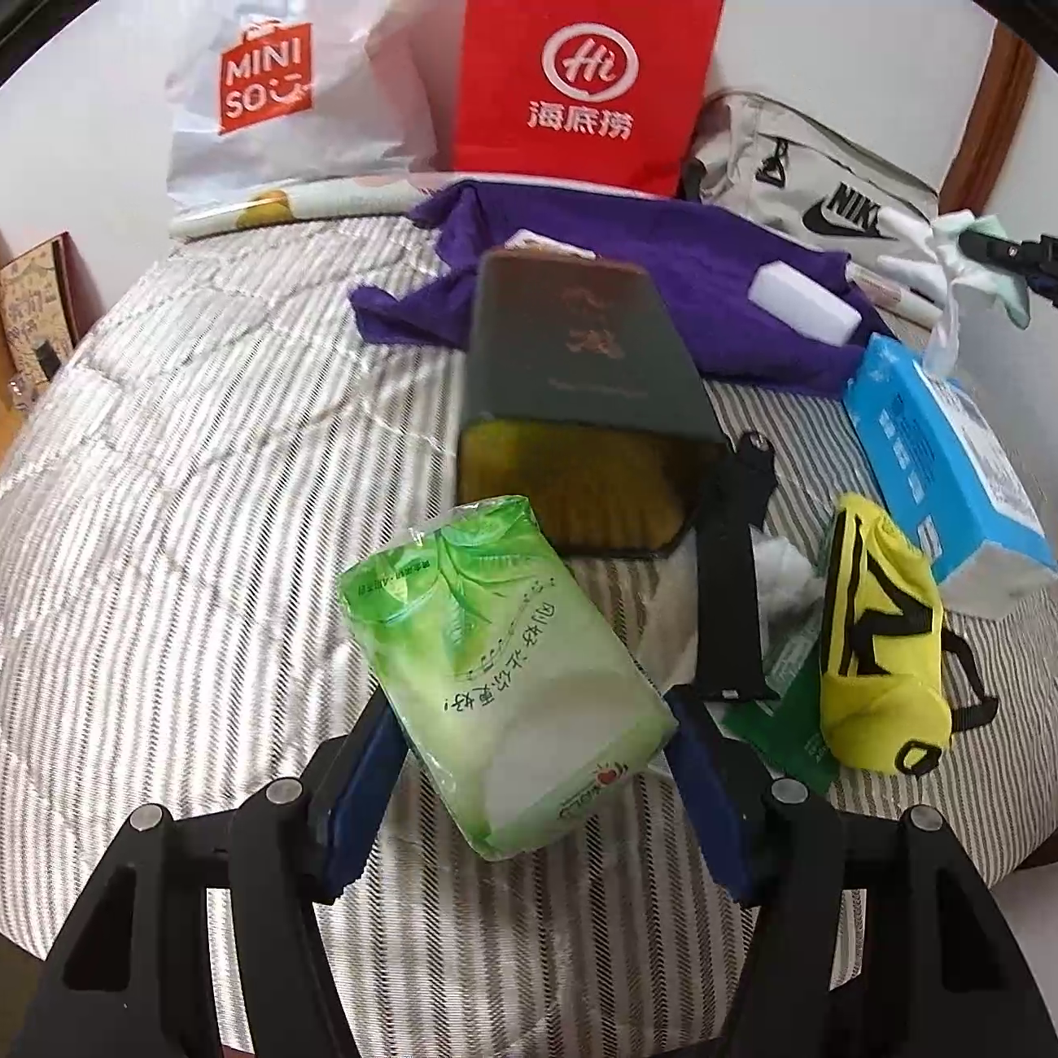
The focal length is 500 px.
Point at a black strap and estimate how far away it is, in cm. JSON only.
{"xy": [731, 674], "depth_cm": 14.7}
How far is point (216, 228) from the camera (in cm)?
29.3
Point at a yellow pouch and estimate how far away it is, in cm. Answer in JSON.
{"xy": [889, 718], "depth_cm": 12.9}
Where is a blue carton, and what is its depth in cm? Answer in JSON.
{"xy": [952, 490], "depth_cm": 16.9}
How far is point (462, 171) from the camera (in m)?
0.36
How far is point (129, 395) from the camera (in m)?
0.20
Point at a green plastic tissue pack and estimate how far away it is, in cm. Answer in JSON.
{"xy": [513, 692], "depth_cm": 10.1}
